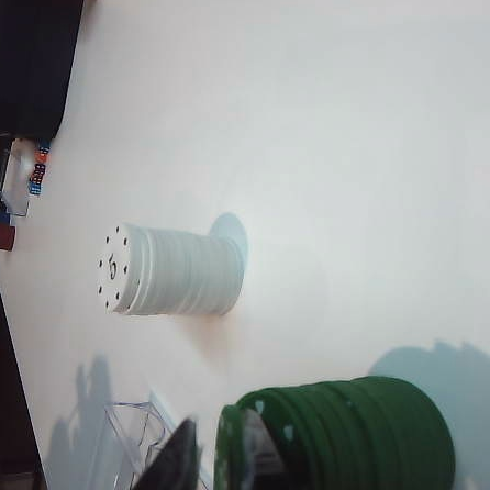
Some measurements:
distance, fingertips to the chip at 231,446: 35 mm
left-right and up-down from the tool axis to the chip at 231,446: left by 1 mm, down by 31 mm
